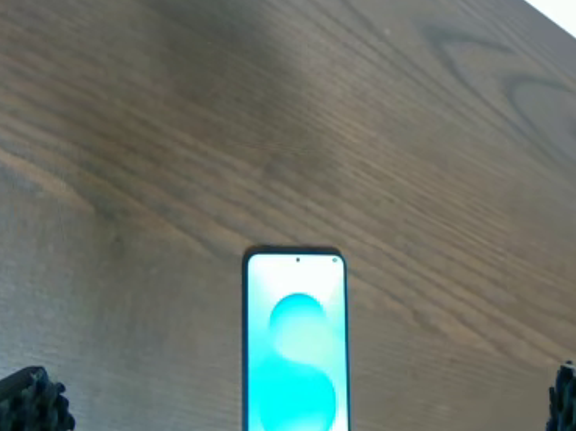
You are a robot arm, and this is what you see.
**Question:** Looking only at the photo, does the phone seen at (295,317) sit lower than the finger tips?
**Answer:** No.

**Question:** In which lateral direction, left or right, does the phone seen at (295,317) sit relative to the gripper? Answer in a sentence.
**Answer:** The side of the gripper that the phone is on is the left.

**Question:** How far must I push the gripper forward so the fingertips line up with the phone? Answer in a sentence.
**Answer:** Looking down the gripper's axis, the fingertips are behind the phone by 0.208 metres.

